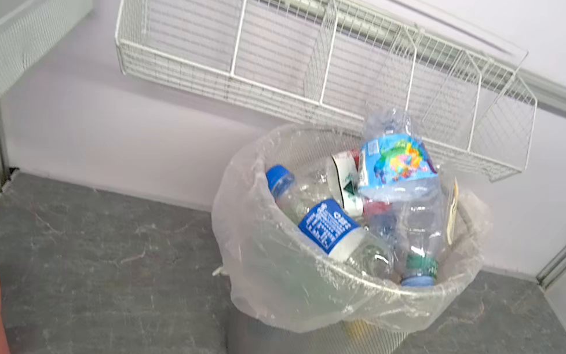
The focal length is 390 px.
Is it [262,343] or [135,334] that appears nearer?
[262,343]

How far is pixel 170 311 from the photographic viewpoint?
1.843 feet

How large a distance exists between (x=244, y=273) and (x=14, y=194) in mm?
483

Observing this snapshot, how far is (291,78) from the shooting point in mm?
640

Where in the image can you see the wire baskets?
(313, 48)

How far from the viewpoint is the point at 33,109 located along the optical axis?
2.196 ft

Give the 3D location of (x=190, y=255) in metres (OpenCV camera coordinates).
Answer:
(-0.147, 0.124, 0.654)

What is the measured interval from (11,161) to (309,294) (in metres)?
0.61

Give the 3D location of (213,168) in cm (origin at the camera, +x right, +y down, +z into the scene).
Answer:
(-12.0, -1.0, 72.9)

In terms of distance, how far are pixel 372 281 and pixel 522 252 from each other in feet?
2.47

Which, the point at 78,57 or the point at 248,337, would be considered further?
the point at 78,57

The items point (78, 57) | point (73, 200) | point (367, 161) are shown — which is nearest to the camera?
point (367, 161)

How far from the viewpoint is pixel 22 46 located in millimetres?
388

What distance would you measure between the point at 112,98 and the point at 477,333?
2.453 feet

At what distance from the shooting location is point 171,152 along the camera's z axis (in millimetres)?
710

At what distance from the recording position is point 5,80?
1.204ft

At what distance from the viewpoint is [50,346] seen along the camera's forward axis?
486 millimetres

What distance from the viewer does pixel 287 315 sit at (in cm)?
34.8
